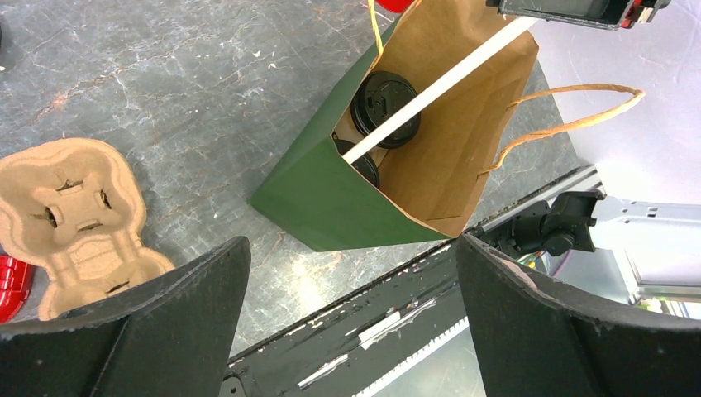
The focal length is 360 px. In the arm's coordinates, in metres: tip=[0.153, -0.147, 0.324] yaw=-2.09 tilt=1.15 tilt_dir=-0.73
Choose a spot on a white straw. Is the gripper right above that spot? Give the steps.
White straw: pixel (519, 25)
Where the gripper would land: (242, 266)
Gap right in the picture ≈ 0.121 m
Gap up in the picture ≈ 0.146 m
Picture right, in the arm's axes = (cos(yaw), sin(yaw)) = (cos(-2.09), sin(-2.09)) = (-0.496, -0.868)
Picture up, in the arm's axes = (-sin(yaw), cos(yaw)) = (0.868, -0.496)
Move = gap right × picture right + gap up × picture up = 0.121 × (-0.496, -0.868) + 0.146 × (0.868, -0.496) = (0.067, -0.177) m
New position = tip + move = (0.153, -0.147) + (0.067, -0.177) = (0.220, -0.324) m
Length of the move = √(0.067² + (-0.177)²) = 0.189 m
Lined up (within 0.02 m)? 0.189 ≥ 0.02, so no
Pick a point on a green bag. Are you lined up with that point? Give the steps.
Green bag: pixel (315, 196)
Where the gripper would land: (242, 266)
Gap right in the picture ≈ 0.030 m
Gap up in the picture ≈ 0.053 m
Picture right, in the arm's axes = (cos(yaw), sin(yaw)) = (cos(-2.09), sin(-2.09)) = (-0.496, -0.868)
Picture up, in the arm's axes = (-sin(yaw), cos(yaw)) = (0.868, -0.496)
Move = gap right × picture right + gap up × picture up = 0.030 × (-0.496, -0.868) + 0.053 × (0.868, -0.496) = (0.031, -0.052) m
New position = tip + move = (0.153, -0.147) + (0.031, -0.052) = (0.184, -0.199) m
Length of the move = √(0.031² + (-0.052)²) = 0.061 m
Lined up (within 0.02 m)? 0.061 ≥ 0.02, so no
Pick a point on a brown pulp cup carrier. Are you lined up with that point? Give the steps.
Brown pulp cup carrier: pixel (71, 200)
Where the gripper would land: (242, 266)
Gap right in the picture ≈ -0.170 m
Gap up in the picture ≈ 0.061 m
Picture right, in the arm's axes = (cos(yaw), sin(yaw)) = (cos(-2.09), sin(-2.09)) = (-0.496, -0.868)
Picture up, in the arm's axes = (-sin(yaw), cos(yaw)) = (0.868, -0.496)
Move = gap right × picture right + gap up × picture up = -0.170 × (-0.496, -0.868) + 0.061 × (0.868, -0.496) = (0.137, 0.117) m
New position = tip + move = (0.153, -0.147) + (0.137, 0.117) = (0.290, -0.030) m
Length of the move = √(0.137² + 0.117²) = 0.180 m
Lined up (within 0.02 m)? 0.180 ≥ 0.02, so no
